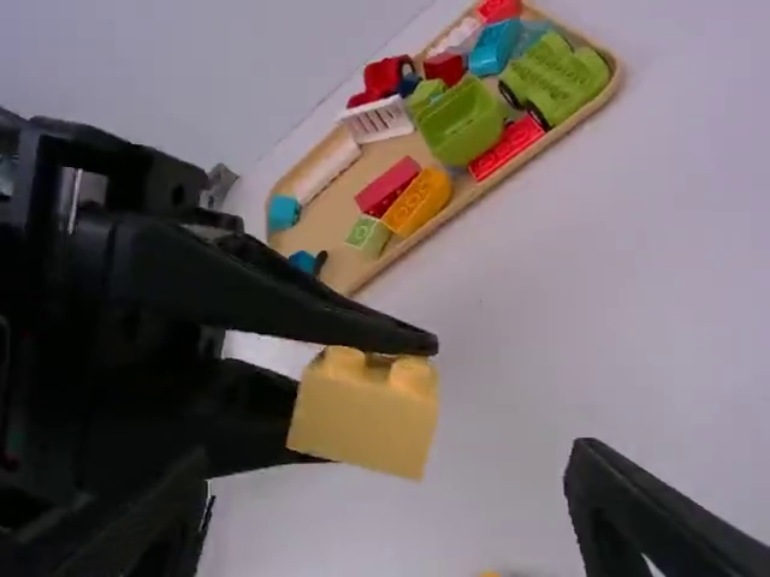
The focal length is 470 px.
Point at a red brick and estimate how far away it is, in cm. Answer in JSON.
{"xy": [507, 146], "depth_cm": 38.5}
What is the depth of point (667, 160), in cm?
30.6
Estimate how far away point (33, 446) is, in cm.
11.0
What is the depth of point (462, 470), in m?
0.29
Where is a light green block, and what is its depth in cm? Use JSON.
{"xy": [367, 237], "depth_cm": 42.2}
